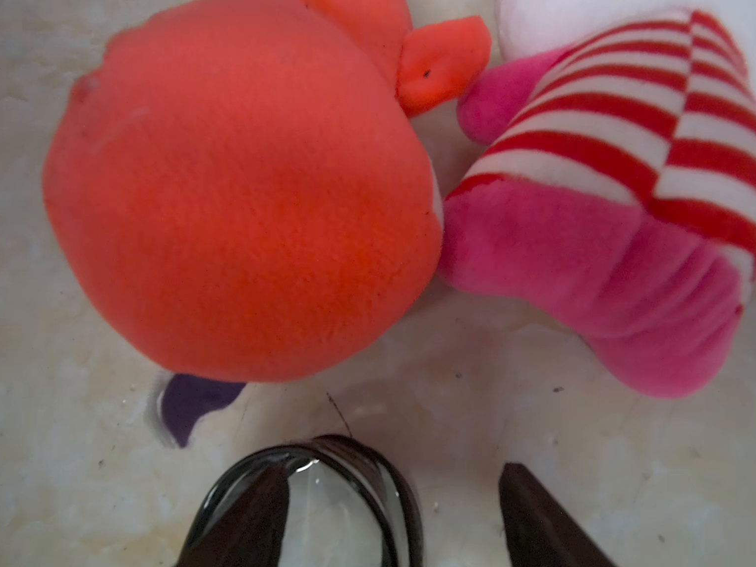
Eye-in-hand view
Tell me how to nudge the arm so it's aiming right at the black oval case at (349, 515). left: 0.017 metres / down: 0.048 metres
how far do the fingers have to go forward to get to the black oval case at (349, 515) 0.021 metres
